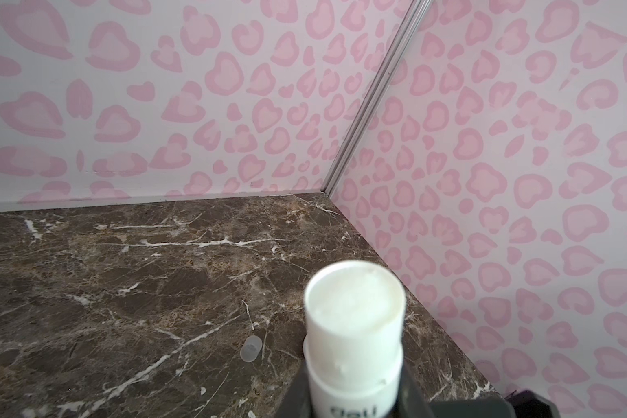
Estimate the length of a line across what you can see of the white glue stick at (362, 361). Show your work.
Actual size ≈ 2.4 cm
Edges: (306, 361), (402, 362)
Size in pixels = sqrt((402 - 306)^2 + (362 - 361)^2) = 96 px
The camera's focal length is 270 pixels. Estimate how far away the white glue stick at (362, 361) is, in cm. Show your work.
Distance = focal length * actual size / size in pixels = 270 * 2.4 / 96 = 6.8 cm
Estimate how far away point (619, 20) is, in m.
0.49
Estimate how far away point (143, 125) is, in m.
0.47
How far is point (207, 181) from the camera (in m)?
0.62
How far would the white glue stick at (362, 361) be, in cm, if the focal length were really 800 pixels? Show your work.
Distance = focal length * actual size / size in pixels = 800 * 2.4 / 96 = 20.0 cm
